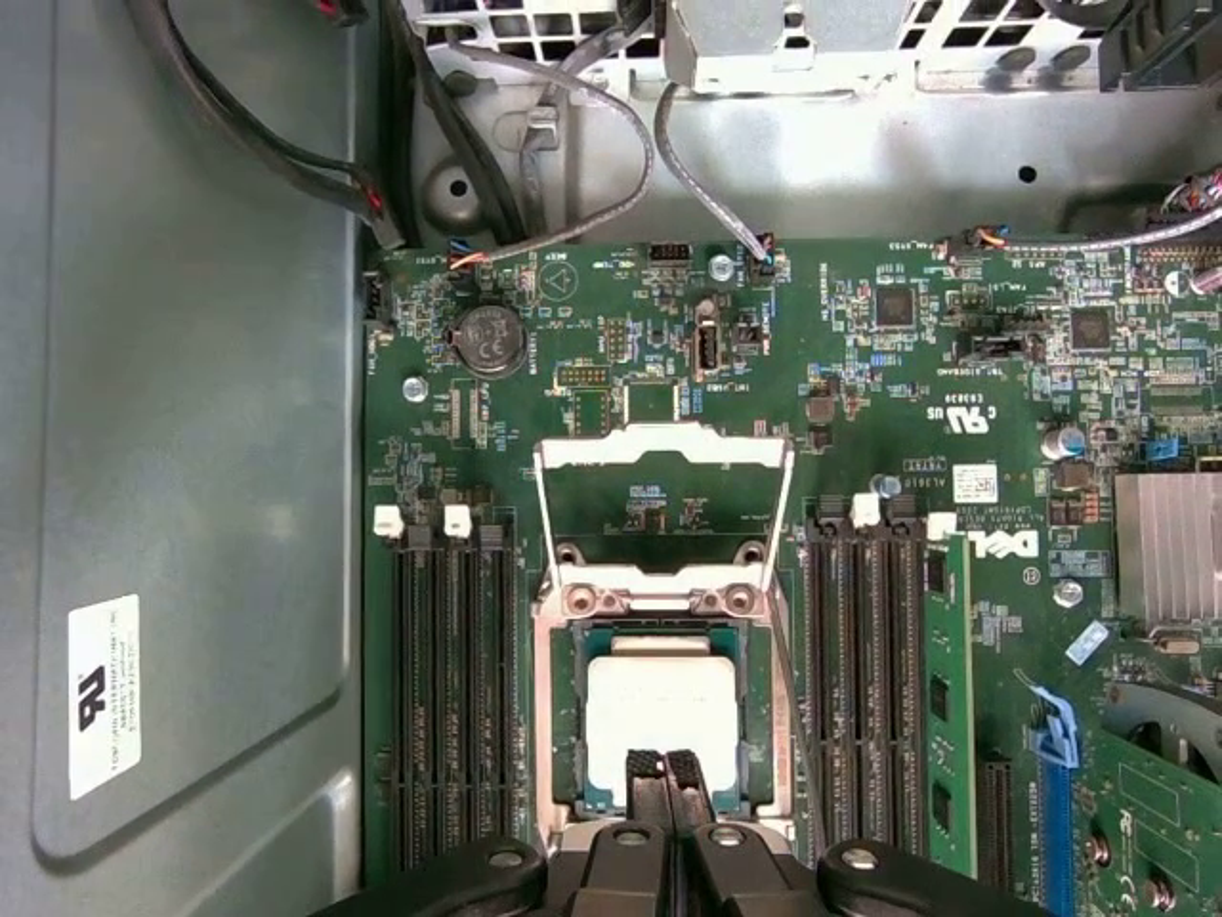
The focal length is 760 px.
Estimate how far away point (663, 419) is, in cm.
23.0
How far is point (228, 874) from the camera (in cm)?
16.3
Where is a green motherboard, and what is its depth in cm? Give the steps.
Location: (965, 444)
Edge pixels: (792, 241), (792, 841)
Size in pixels = 841 - 241 = 600 px
Real size ≈ 18.0 cm
Depth = focal length × real size / size in pixels = 760 × 18.0 / 600 = 22.8 cm
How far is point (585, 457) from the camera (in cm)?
18.1
